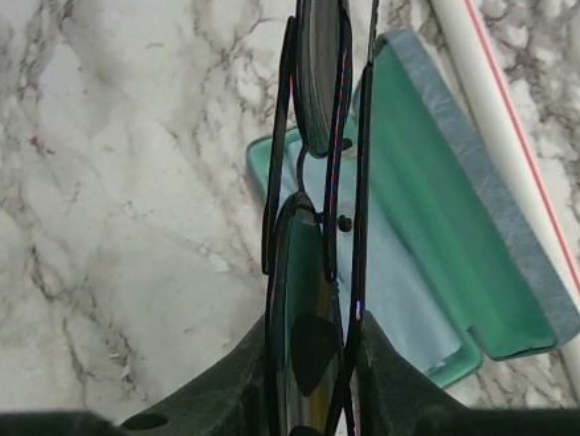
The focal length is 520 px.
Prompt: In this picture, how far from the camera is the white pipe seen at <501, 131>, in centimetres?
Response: 29.5 cm

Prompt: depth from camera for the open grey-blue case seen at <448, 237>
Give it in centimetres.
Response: 26.2 cm

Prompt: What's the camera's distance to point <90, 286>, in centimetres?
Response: 26.8 cm

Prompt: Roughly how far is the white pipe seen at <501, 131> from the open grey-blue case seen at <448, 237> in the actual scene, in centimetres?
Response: 8.0 cm

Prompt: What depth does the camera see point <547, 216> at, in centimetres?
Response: 27.6 cm

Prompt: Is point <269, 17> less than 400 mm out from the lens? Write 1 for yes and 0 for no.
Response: 1

